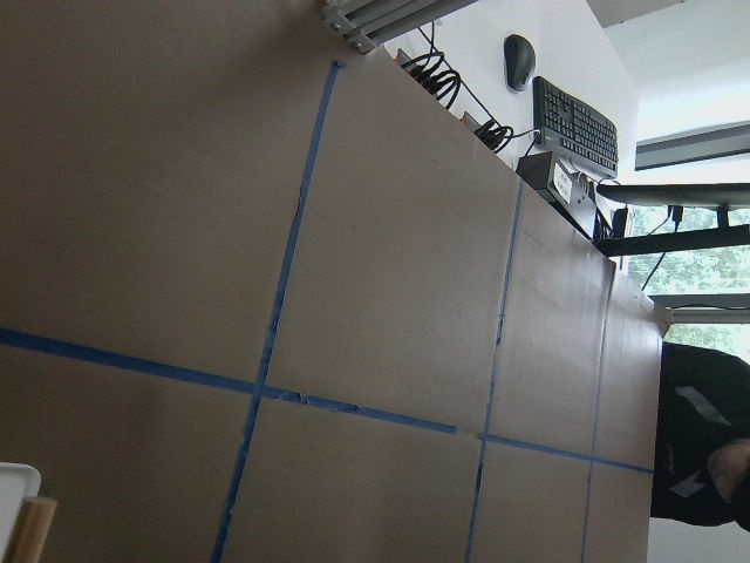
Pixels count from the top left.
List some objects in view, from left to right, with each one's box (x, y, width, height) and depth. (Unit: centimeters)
- white tray: [0, 462, 41, 99]; 34.3 cm
- wooden block: [5, 497, 52, 66]; 26.6 cm
- black cable: [437, 70, 25, 39]; 80.9 cm
- black computer mouse: [504, 34, 32, 57]; 104.1 cm
- black power supply box: [517, 152, 81, 88]; 109.5 cm
- black keyboard: [533, 76, 85, 101]; 120.4 cm
- black monitor: [596, 183, 154, 73]; 95.2 cm

